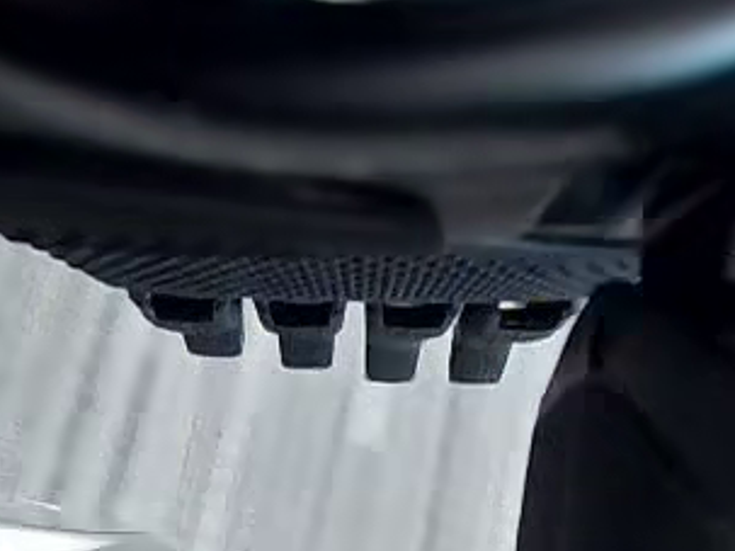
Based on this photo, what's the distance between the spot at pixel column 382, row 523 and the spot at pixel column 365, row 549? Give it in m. Roughly 0.030 m.
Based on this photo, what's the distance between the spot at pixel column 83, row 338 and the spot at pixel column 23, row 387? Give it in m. Roughly 0.060 m.
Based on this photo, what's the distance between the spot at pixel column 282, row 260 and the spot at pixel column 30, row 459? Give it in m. Roughly 0.562 m.
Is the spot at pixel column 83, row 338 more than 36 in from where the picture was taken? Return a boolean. False
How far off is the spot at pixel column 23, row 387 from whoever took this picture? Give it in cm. Roughly 56.0 cm.
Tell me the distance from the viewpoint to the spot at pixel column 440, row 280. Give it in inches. Roughly 2.9 in.
